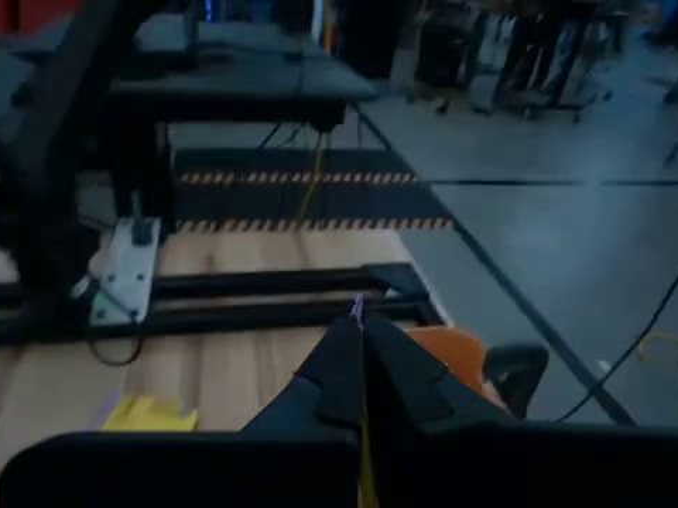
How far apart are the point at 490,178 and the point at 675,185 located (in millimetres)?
1307

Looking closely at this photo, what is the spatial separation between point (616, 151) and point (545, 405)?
9.561ft

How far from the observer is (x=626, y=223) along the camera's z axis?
8.881 ft

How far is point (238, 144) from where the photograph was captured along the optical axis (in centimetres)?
329.5

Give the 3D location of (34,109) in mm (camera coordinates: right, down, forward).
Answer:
(-253, -120, 360)

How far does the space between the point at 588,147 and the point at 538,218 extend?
4.901 feet

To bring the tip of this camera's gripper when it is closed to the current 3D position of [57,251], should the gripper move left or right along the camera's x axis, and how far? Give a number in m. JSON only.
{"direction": "left", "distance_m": 0.236}

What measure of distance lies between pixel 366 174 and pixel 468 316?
136.7 centimetres

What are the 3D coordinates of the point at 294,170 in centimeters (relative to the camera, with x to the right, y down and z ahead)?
(-29.7, -55.0, 299.6)

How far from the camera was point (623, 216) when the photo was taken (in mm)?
2773

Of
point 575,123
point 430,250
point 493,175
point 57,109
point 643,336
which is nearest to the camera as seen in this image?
point 57,109

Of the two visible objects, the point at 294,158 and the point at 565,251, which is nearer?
the point at 565,251

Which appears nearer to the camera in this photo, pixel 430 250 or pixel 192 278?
pixel 192 278

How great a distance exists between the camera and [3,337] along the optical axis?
15.62 inches

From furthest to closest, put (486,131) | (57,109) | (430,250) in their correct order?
(486,131) → (430,250) → (57,109)

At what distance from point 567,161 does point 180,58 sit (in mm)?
3337

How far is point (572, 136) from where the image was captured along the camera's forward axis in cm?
392.3

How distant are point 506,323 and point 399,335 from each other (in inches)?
74.71

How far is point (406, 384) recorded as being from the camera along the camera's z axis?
7.1cm

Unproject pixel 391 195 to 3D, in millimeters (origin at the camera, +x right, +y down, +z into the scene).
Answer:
(307, -347, 2752)

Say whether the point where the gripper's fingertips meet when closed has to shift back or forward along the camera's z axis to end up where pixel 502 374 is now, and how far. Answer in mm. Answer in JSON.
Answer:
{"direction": "forward", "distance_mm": 315}

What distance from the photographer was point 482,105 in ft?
14.217

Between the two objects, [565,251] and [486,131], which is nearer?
[565,251]

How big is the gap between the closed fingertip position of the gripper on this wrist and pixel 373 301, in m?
0.391

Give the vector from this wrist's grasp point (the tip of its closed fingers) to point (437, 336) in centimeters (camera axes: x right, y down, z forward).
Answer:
(7.6, 4.8, 26.8)

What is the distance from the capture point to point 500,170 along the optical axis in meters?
3.195

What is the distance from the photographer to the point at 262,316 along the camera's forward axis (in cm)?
46.1
